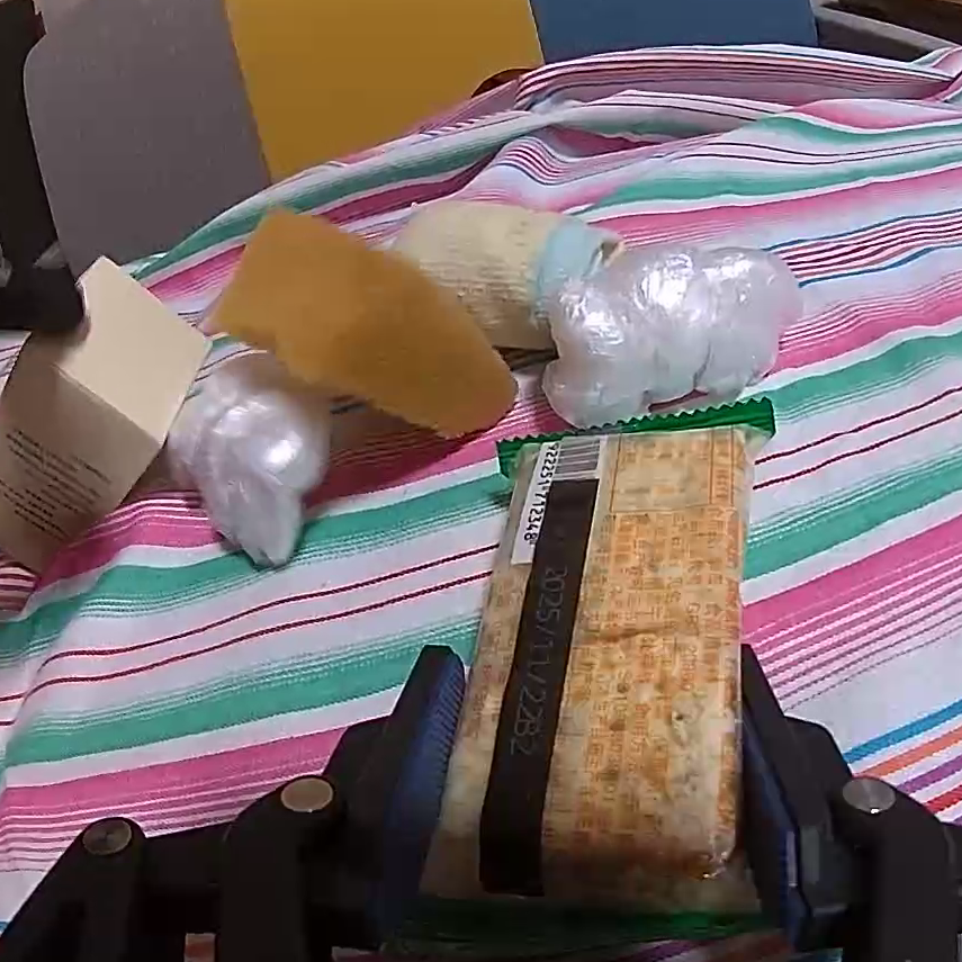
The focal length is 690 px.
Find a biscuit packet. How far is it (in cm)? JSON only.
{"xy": [596, 762], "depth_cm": 9.3}
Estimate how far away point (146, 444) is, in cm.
16.0
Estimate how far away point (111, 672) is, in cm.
14.1
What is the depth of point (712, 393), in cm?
17.5
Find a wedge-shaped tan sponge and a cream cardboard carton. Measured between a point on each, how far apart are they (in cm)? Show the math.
Wedge-shaped tan sponge: at (352, 320), depth ≈ 13.6 cm
Cream cardboard carton: at (83, 416), depth ≈ 14.9 cm
Difference in the image plane ≈ 8.7 cm
Depth difference = 14.9 - 13.6 = 1.3 cm
Straight-line distance = √(difference in the image plane² + depth difference²) = √(8.7² + 1.3²) = 8.8 cm
